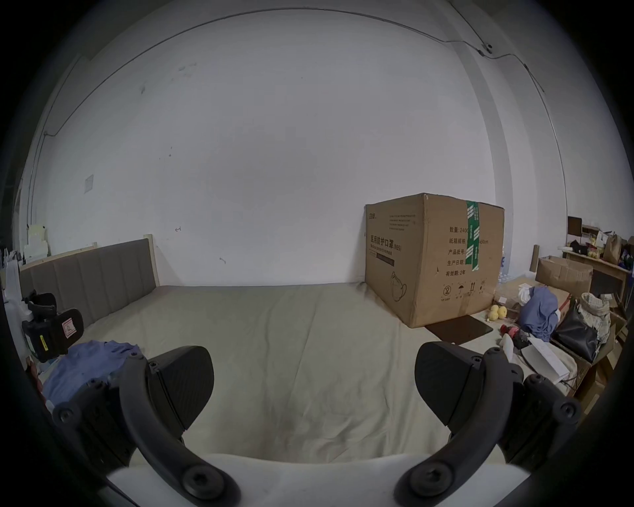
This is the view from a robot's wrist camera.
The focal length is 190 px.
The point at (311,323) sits 70.2 centimetres from the camera.
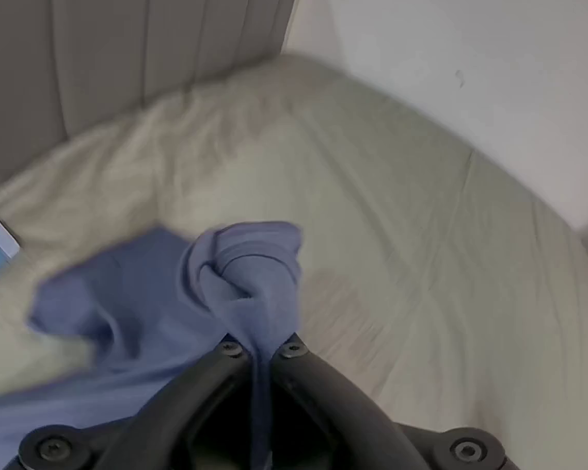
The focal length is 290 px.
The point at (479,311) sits 40.2 centimetres from the camera.
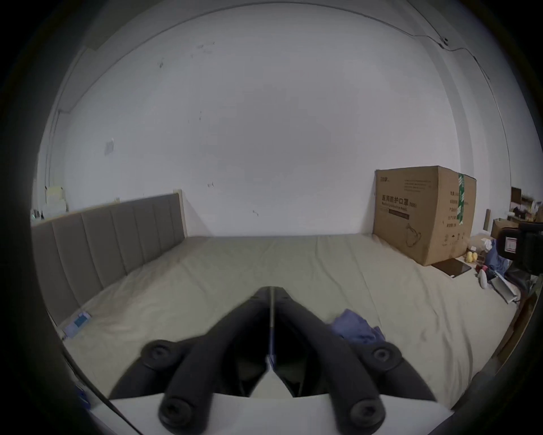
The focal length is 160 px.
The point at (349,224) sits 113.9 centimetres from the camera.
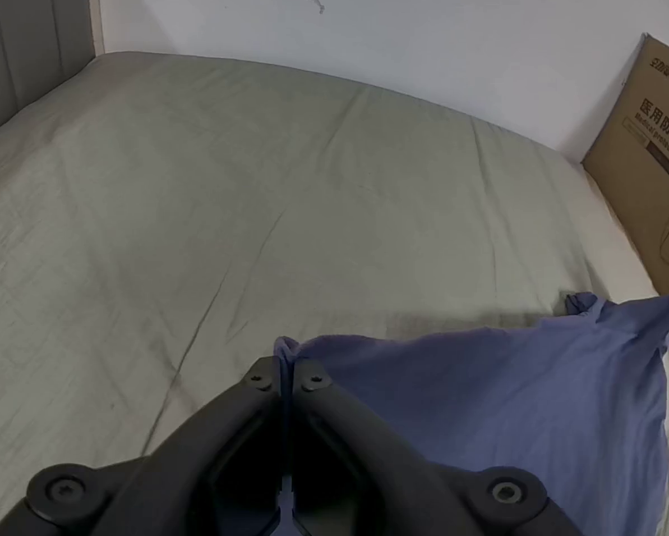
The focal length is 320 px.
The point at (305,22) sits 57.7 centimetres from the camera.
